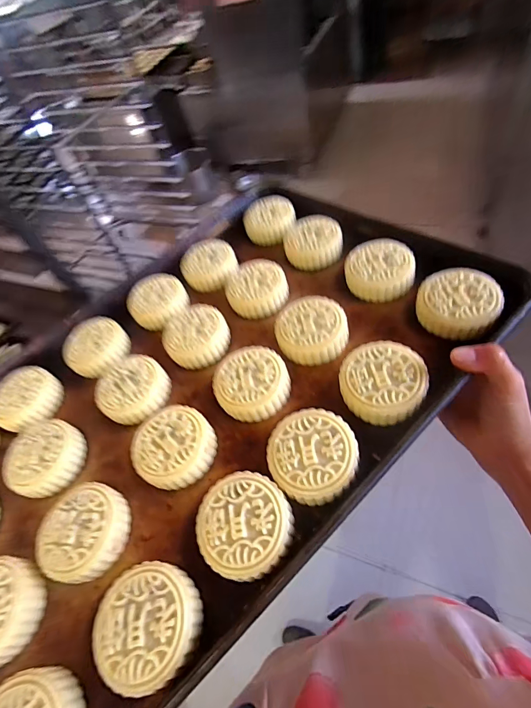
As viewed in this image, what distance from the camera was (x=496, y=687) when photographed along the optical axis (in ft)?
0.683

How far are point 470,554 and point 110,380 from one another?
125.7 centimetres

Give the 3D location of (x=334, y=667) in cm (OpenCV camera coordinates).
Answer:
(5.3, 23.9, 27.4)

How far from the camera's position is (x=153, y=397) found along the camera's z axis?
0.366 meters

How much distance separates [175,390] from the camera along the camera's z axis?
38.7cm

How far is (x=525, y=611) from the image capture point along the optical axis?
101.4cm

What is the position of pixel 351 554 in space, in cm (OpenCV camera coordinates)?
(30.3, 71.0, 126.7)

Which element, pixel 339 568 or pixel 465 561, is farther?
pixel 339 568

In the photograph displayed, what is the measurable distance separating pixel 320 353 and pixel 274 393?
0.061 meters

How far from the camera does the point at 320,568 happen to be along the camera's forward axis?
1.255 meters

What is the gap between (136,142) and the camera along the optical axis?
2.433 metres

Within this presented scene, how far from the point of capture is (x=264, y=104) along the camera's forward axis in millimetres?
2436

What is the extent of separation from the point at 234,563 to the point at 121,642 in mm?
86

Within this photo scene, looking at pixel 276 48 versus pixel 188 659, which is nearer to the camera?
pixel 188 659

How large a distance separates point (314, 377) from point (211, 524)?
0.161m

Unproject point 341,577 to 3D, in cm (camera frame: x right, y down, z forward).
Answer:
(26.4, 77.5, 124.6)

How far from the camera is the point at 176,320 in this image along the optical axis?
0.410 meters

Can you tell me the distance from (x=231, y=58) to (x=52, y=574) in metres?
2.861

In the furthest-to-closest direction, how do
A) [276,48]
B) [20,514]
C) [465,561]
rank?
[276,48] → [465,561] → [20,514]

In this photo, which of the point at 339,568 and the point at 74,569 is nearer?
the point at 74,569

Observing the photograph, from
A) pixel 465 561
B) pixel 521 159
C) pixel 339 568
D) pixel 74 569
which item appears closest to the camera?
pixel 74 569

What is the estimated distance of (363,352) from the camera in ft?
1.057

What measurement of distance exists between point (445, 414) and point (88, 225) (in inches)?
100.70
